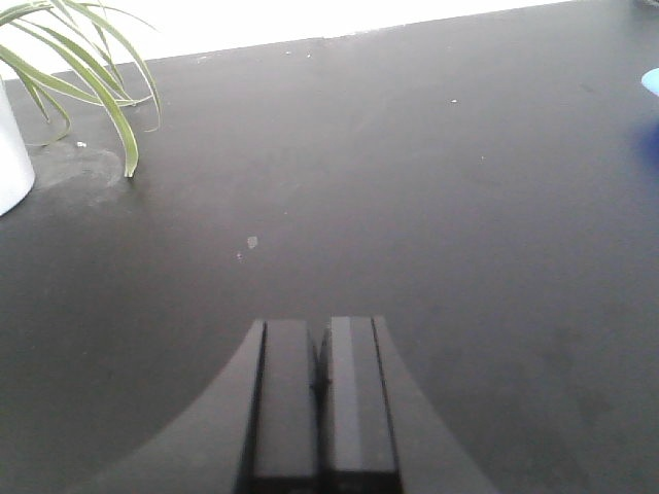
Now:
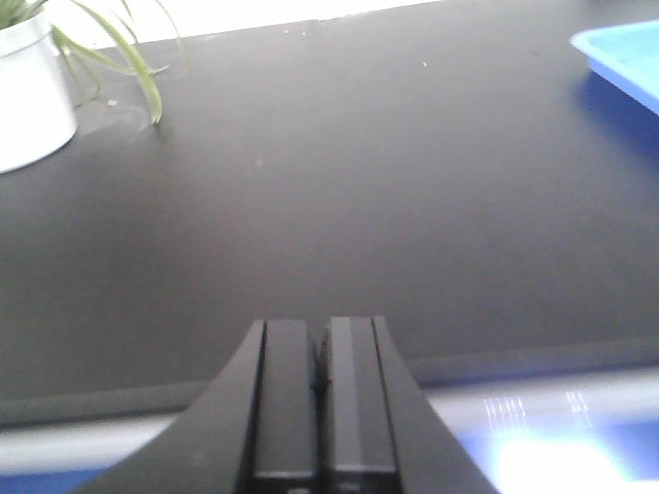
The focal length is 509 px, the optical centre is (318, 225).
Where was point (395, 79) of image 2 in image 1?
[420, 122]
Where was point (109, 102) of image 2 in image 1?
[78, 143]
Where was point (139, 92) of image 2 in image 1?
[115, 129]
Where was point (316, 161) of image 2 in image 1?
[326, 242]
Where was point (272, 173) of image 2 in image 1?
[269, 260]
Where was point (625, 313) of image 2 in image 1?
out of view
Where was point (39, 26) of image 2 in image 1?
out of view
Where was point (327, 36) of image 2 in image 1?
[335, 60]
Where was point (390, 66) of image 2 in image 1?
[412, 103]
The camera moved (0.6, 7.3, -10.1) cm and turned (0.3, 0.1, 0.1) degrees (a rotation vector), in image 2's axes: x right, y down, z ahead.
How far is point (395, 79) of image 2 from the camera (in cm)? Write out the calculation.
Same point in image 1: (420, 122)
Lens distortion: small
With the camera's turn undone = (420, 122) rotated by (-0.3, -0.1, -0.1) degrees = (419, 125)
Parallax in y = 125 - 79 = 46 px
Pixels from centre = 125 - 225 = -100 px
Depth = (focal length · move down - pixels from centre · move ahead) / parallax = (509 · 7.3 - (-100) · (-10.1)) / 46 = (3715.7 - 1010) / 46 = 2705.7 / 46 = 58.8 cm
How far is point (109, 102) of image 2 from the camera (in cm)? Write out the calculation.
Same point in image 1: (78, 143)
Lens distortion: small
With the camera's turn undone = (78, 143) rotated by (-0.3, -0.1, -0.1) degrees = (77, 146)
Parallax in y = 146 - 102 = 44 px
Pixels from centre = 146 - 225 = -79 px
Depth = (focal length · move down - pixels from centre · move ahead) / parallax = (509 · 7.3 - (-79) · (-10.1)) / 44 = (3715.7 - 797.9) / 44 = 2917.8 / 44 = 66.3 cm
